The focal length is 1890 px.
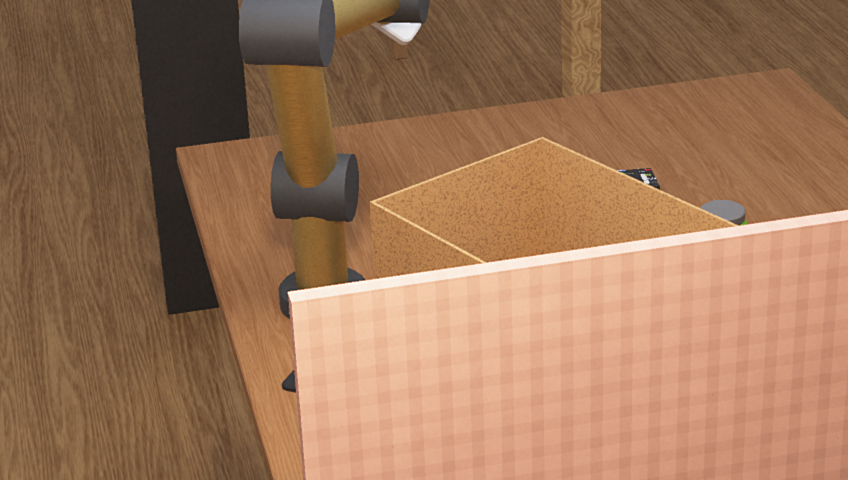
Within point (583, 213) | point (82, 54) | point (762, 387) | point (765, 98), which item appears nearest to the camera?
point (762, 387)

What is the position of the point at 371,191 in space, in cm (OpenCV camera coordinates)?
(-8.3, -7.7, 299.2)

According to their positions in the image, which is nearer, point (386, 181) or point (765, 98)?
point (386, 181)

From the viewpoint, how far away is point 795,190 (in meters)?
2.94

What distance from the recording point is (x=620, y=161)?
10.027ft

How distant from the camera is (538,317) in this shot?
1.83 metres

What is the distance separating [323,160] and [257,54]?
205 millimetres

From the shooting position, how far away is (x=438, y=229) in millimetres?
2549

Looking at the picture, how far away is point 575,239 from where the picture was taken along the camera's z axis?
8.619ft

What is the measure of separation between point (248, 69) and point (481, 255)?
3445mm

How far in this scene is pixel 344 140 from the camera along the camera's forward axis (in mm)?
3172

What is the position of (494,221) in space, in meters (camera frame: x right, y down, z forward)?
(0.098, -0.026, 2.612)

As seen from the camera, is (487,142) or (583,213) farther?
(487,142)

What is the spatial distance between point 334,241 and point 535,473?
751 millimetres

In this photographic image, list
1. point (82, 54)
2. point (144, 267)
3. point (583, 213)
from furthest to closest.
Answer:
point (82, 54), point (144, 267), point (583, 213)

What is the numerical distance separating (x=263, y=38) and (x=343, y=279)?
422 mm

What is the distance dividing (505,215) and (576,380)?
2.510ft

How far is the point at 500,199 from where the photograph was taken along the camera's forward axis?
102.54 inches

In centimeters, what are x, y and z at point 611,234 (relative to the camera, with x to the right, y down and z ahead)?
(25.4, -0.7, 256.0)

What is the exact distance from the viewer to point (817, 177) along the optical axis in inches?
117.16

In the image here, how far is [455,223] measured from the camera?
2566 mm

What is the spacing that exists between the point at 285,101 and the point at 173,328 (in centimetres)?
215.5

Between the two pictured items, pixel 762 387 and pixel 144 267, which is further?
pixel 144 267
